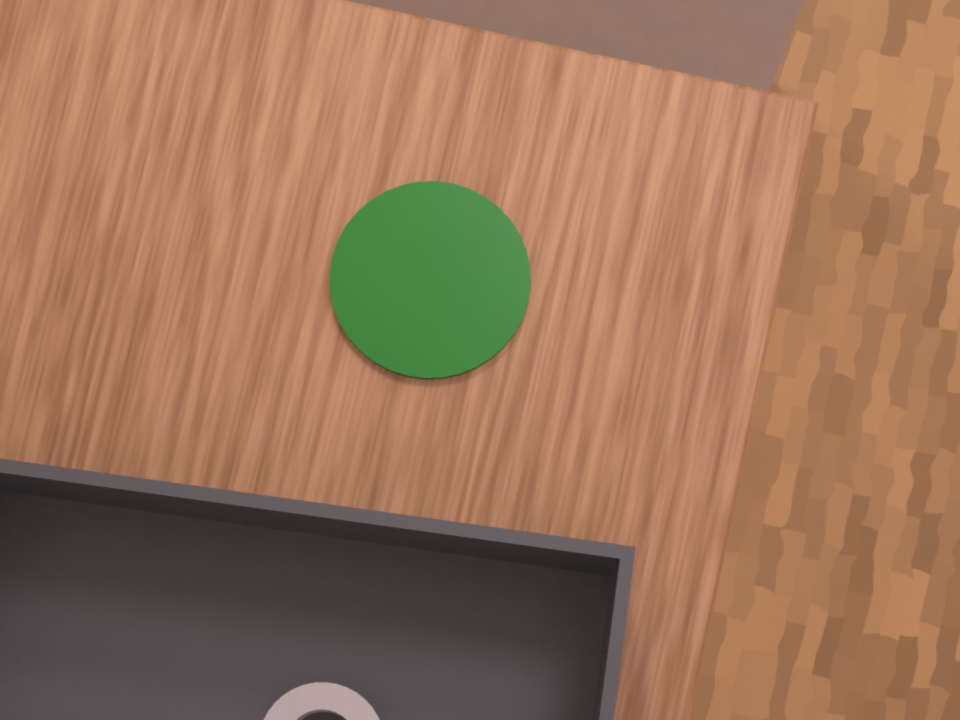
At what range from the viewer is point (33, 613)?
1.224 m

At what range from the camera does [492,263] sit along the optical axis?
1.252 meters

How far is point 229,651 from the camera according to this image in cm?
122.1

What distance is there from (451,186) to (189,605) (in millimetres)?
225

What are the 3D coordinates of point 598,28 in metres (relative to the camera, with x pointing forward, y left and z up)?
(1.960, -0.085, 0.238)

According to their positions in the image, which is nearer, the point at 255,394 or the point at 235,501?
the point at 235,501

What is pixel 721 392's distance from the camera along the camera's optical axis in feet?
4.087

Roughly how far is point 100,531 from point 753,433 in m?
0.857

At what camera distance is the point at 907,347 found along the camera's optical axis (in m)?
2.015

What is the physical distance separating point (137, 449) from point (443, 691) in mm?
177

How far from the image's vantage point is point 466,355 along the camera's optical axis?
124.4 cm

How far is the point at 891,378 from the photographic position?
201.0 cm

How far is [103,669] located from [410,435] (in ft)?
0.567

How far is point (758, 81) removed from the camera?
1.999 m

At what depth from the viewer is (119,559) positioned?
48.36 inches

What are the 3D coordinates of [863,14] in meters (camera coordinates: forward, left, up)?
(2.061, -0.289, 0.260)

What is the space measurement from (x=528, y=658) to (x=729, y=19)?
766 mm

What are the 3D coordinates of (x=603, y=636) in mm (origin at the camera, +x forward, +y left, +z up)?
(1223, -55, -124)

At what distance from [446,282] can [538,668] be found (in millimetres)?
181
